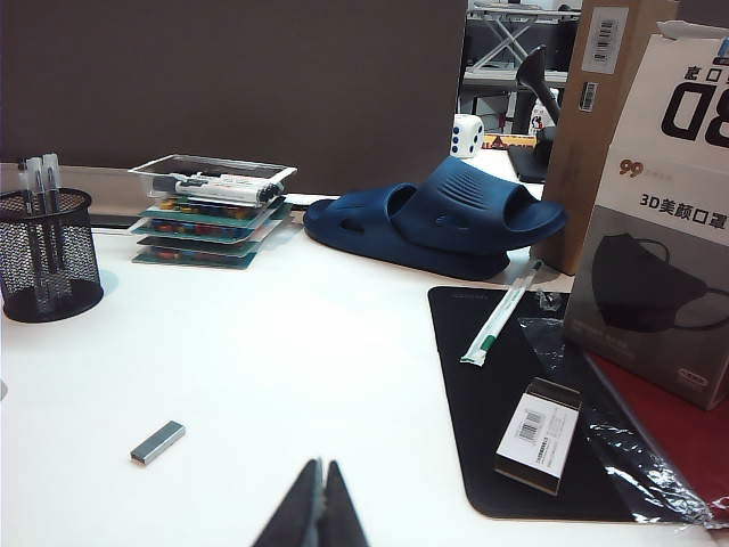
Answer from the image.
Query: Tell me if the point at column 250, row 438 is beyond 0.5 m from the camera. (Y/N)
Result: N.
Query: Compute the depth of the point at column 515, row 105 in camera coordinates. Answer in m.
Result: 4.570 m.
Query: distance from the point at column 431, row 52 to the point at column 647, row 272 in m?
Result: 0.444 m.
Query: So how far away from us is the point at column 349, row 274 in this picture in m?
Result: 0.584 m.
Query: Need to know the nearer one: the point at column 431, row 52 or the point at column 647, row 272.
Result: The point at column 647, row 272.
